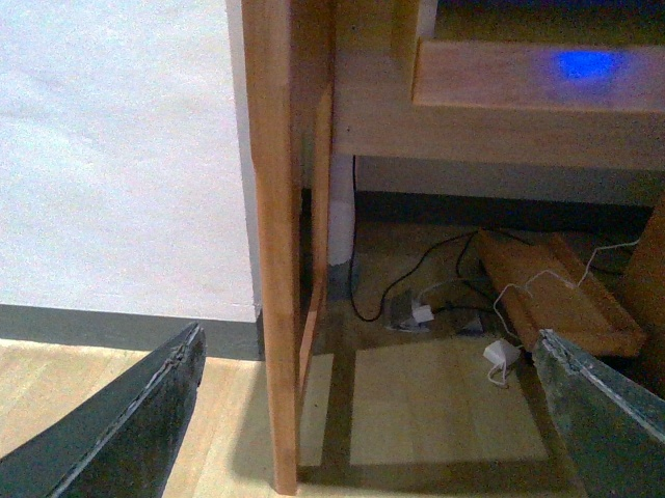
What is the depth value of the point at column 427, row 34 in centimetres? Tell me briefly. Answer: 31.7 centimetres, roughly.
Point to a white adapter, then give the depth in centimetres. Answer: column 501, row 354, 96.0 centimetres
